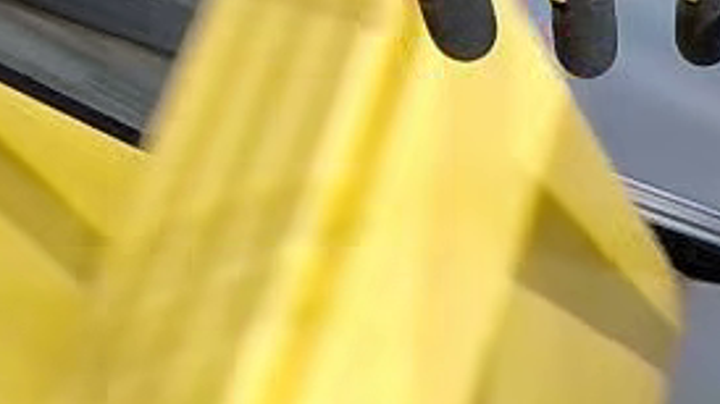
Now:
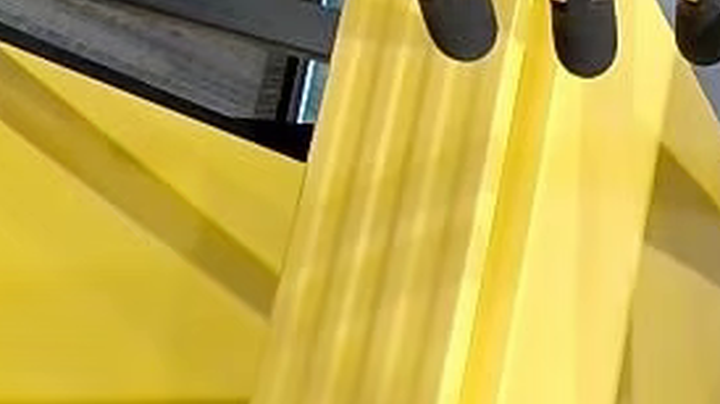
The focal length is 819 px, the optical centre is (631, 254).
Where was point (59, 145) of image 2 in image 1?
out of view
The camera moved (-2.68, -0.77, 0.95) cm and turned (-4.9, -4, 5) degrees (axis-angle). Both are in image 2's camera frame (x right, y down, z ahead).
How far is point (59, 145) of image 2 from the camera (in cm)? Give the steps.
Match in image 1: out of view, so can't triangulate
Depth ≈ 47.2 cm
